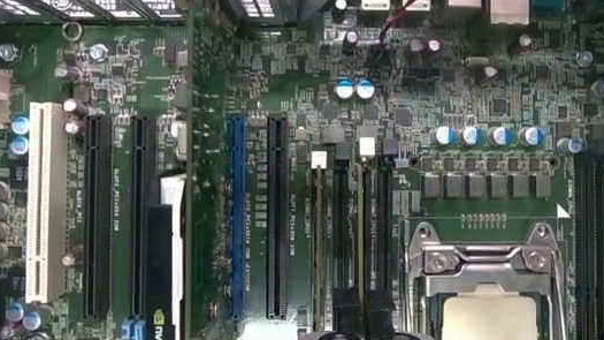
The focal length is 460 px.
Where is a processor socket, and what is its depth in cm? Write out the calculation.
Pixel: (490, 312)
Edge pixels: (443, 321), (536, 320)
Size in pixels = √((536 - 443)² + (321 - 320)²) = 93 px
Real size ≈ 4.3 cm
Distance from the camera = focal length × real size / size in pixels = 460 × 4.3 / 93 = 21.3 cm
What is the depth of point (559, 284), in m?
0.21
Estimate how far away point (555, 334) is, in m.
0.21
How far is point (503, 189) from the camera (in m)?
0.21
